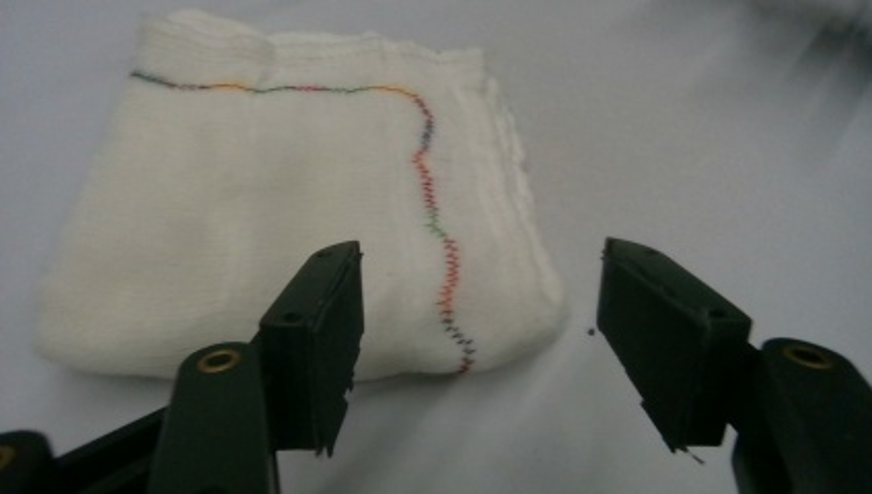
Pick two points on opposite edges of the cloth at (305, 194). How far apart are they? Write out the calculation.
Real span ≈ 14.6 cm
Endpoints: (82, 192), (528, 196)
Span in the image = √((528 − 82)² + (196 − 192)²) = 446 px
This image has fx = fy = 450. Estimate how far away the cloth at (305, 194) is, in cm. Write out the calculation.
Depth = focal length × real span ÷ span in the image = 450 × 14.6 ÷ 446 = 14.7 cm
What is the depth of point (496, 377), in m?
0.14
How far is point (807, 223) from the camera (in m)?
0.19
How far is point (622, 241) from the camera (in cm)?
9.7
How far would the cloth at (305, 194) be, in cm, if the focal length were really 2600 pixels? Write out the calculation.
Depth = focal length × real span ÷ span in the image = 2600 × 14.6 ÷ 446 = 85.1 cm
